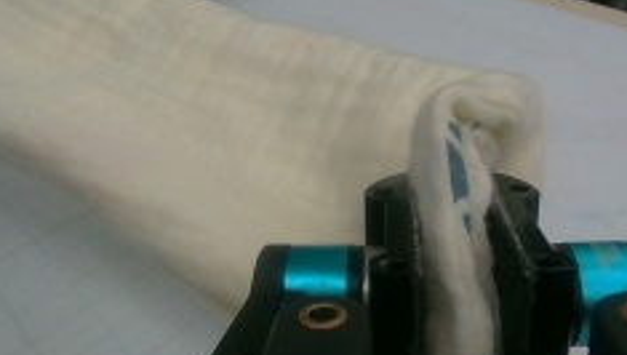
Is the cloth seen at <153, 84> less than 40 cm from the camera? Yep
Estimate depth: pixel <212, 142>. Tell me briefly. Maybe 16.9 cm.
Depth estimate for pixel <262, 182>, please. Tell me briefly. Roughly 16.1 cm from the viewpoint.
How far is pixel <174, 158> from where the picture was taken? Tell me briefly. Pixel <174, 158> sits about 16.7 cm away.
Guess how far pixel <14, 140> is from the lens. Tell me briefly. I'd estimate 17.3 cm.
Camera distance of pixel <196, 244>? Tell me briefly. That's 15.5 cm.
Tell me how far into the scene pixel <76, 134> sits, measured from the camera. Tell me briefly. I'd estimate 17.1 cm.
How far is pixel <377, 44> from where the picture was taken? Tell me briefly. Somewhere near 40.9 cm.
